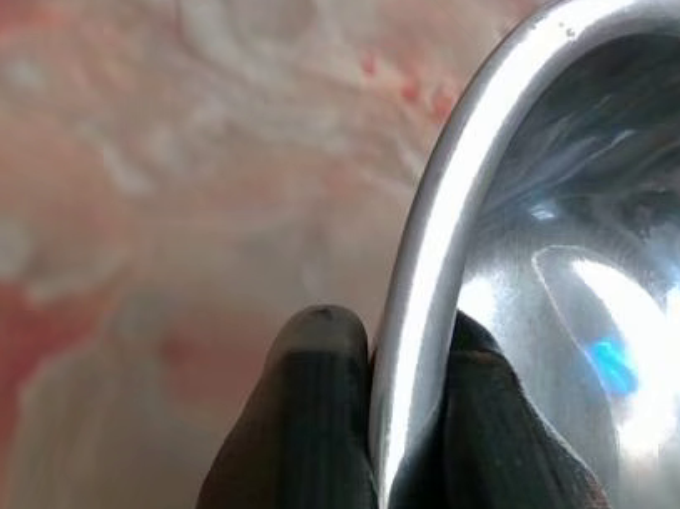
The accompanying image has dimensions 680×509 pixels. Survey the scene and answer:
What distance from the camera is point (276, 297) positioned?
21.1cm

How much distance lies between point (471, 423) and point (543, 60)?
4.9cm

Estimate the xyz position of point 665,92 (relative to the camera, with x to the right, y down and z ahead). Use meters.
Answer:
(0.059, -0.029, 0.125)

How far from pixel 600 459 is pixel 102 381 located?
11.9 cm

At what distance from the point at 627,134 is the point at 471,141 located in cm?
6.9

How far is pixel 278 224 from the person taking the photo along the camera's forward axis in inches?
9.11

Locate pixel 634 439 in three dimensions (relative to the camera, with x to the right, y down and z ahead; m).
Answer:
(0.067, 0.043, 0.155)

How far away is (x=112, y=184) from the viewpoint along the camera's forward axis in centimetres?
20.9

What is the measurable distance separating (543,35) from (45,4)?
0.214 m

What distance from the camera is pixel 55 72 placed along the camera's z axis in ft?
0.745

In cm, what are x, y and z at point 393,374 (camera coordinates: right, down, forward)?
(0.5, 1.2, 6.8)

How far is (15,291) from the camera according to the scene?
17.2cm

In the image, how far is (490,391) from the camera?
0.069m

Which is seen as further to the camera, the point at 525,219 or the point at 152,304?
the point at 152,304

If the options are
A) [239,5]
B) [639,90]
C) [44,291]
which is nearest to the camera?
[639,90]

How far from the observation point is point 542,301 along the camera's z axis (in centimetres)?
14.6

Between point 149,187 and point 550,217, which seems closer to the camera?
point 550,217

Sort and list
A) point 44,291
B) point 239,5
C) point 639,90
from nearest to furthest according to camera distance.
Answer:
point 639,90 → point 44,291 → point 239,5

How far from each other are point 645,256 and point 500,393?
0.108m

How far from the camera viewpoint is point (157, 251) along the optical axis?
7.90 inches

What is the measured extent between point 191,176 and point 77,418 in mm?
95

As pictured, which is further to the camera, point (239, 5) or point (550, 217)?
point (239, 5)

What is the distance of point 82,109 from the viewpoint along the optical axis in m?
0.222
